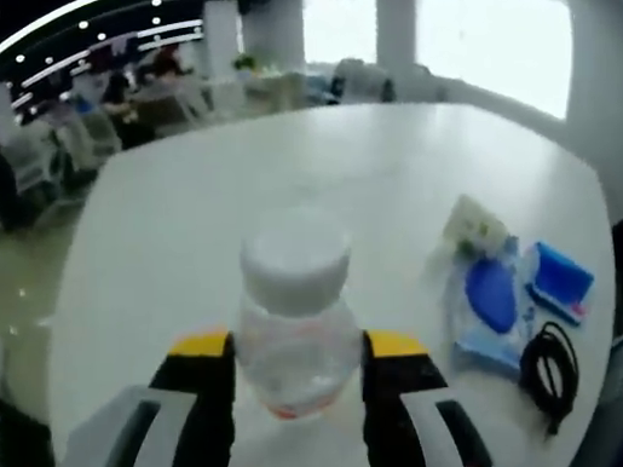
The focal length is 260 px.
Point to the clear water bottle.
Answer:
(295, 323)

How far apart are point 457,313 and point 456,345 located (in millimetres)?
42

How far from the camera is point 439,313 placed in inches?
9.63

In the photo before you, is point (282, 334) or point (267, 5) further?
point (267, 5)

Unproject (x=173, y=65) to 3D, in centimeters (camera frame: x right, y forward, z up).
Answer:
(-105.7, 148.0, 131.1)

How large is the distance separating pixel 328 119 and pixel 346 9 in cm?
338.3

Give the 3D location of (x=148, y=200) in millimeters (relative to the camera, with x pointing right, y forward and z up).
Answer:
(-318, 427, 64)

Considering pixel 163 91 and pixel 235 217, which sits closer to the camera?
pixel 235 217

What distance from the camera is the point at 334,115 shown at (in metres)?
0.909

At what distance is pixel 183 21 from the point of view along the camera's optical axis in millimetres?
3466

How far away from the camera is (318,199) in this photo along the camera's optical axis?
42.2cm

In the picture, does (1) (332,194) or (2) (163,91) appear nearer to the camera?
(1) (332,194)

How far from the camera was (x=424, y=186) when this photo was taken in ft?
1.516

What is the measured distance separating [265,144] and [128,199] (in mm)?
367

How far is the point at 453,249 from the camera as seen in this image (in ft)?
1.059

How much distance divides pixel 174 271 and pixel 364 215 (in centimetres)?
27.9

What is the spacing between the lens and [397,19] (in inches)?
82.26

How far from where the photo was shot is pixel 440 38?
6.098 ft
